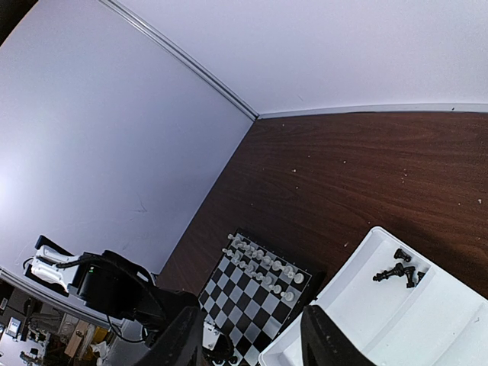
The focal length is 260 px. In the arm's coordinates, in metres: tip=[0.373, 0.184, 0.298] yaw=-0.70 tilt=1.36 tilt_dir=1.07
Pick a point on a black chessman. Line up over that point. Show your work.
Black chessman: pixel (400, 255)
Going straight down, the gripper lands at: (411, 352)
Offset right in the picture: about 0.030 m (as if seen from straight overhead; perspective puts the point's pixel left of the landing spot)
Offset up in the picture: about 0.130 m
Picture right, in the arm's axes = (cos(yaw), sin(yaw)) = (cos(-0.70), sin(-0.70)) = (0.765, -0.644)
Picture up, in the arm's axes = (-sin(yaw), cos(yaw)) = (0.644, 0.765)
Move = offset right * picture right + offset up * picture up = 0.030 * (0.765, -0.644) + 0.130 * (0.644, 0.765) = (0.107, 0.080) m
Goal = tip + move = (0.373, 0.184) + (0.107, 0.080) = (0.480, 0.264) m
Length of the move = sqrt(0.107^2 + 0.080^2) = 0.134 m
Lined up to begin with (within 0.02 m)? 0.134 >= 0.02, so no
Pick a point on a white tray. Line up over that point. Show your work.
White tray: pixel (432, 323)
Going straight down, the gripper lands at: (411, 352)
Offset right in the picture: about 0.037 m
Offset up in the picture: about 0.025 m
Picture right, in the arm's axes = (cos(yaw), sin(yaw)) = (cos(-0.70), sin(-0.70)) = (0.765, -0.644)
Picture up, in the arm's axes = (-sin(yaw), cos(yaw)) = (0.644, 0.765)
Move = offset right * picture right + offset up * picture up = 0.037 * (0.765, -0.644) + 0.025 * (0.644, 0.765) = (0.044, -0.005) m
Goal = tip + move = (0.373, 0.184) + (0.044, -0.005) = (0.417, 0.179) m
Length of the move = sqrt(0.044^2 + (-0.005)^2) = 0.044 m
Lined up to begin with (within 0.02 m)? 0.044 >= 0.02, so no
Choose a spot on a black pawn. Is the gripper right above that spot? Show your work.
Black pawn: pixel (409, 270)
Going straight down, the gripper lands at: (411, 352)
Offset right in the picture: about 0.033 m
Offset up in the picture: about 0.104 m
Picture right, in the arm's axes = (cos(yaw), sin(yaw)) = (cos(-0.70), sin(-0.70)) = (0.765, -0.644)
Picture up, in the arm's axes = (-sin(yaw), cos(yaw)) = (0.644, 0.765)
Move = offset right * picture right + offset up * picture up = 0.033 * (0.765, -0.644) + 0.104 * (0.644, 0.765) = (0.092, 0.058) m
Goal = tip + move = (0.373, 0.184) + (0.092, 0.058) = (0.465, 0.242) m
Length of the move = sqrt(0.092^2 + 0.058^2) = 0.109 m
Lined up (within 0.02 m)? 0.109 >= 0.02, so no
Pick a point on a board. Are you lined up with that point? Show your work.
Board: pixel (239, 304)
Going straight down, the gripper lands at: (411, 352)
Offset right in the picture: about -0.282 m
Offset up in the picture: about 0.169 m
Picture right, in the arm's axes = (cos(yaw), sin(yaw)) = (cos(-0.70), sin(-0.70)) = (0.765, -0.644)
Picture up, in the arm's axes = (-sin(yaw), cos(yaw)) = (0.644, 0.765)
Move = offset right * picture right + offset up * picture up = -0.282 * (0.765, -0.644) + 0.169 * (0.644, 0.765) = (-0.107, 0.311) m
Goal = tip + move = (0.373, 0.184) + (-0.107, 0.311) = (0.266, 0.495) m
Length of the move = sqrt((-0.107)^2 + 0.311^2) = 0.329 m
Lined up (within 0.02 m)? 0.329 >= 0.02, so no
